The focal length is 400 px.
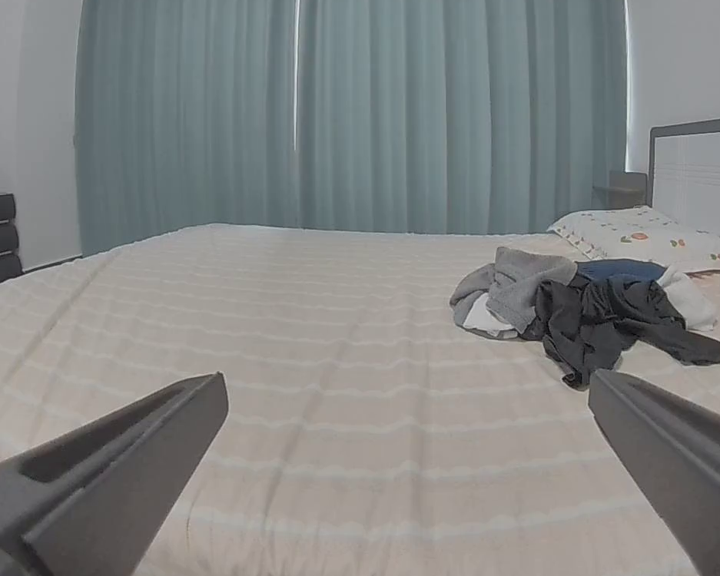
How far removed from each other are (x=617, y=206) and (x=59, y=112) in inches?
128.13

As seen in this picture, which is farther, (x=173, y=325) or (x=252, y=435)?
(x=173, y=325)

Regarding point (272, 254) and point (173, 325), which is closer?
point (173, 325)

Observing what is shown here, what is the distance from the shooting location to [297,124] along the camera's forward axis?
1892 mm

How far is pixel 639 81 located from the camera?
1.366m

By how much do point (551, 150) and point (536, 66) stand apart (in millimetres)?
423

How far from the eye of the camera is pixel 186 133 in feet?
6.735

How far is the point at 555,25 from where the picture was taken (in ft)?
4.860

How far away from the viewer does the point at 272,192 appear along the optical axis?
203.6 cm

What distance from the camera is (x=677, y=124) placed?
1125 millimetres

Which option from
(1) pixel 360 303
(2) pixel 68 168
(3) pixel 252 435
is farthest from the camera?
(2) pixel 68 168

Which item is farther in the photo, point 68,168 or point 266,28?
point 68,168

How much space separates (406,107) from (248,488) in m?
1.761

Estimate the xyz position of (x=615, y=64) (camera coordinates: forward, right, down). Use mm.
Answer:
(1479, 1248, -1031)

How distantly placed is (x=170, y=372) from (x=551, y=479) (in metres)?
0.522

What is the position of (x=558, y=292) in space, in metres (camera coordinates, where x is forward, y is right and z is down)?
(0.665, 0.349, 0.020)

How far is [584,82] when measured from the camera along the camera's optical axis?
155.9 cm

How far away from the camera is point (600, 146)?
165.5 cm

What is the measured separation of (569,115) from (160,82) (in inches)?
89.60

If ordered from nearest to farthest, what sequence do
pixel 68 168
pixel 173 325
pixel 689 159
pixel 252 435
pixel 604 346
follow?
1. pixel 252 435
2. pixel 604 346
3. pixel 173 325
4. pixel 689 159
5. pixel 68 168

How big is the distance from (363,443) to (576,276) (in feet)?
1.745

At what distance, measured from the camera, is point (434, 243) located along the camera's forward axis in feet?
4.788

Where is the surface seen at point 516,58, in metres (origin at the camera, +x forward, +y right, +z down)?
(1.574, 0.741, -1.062)
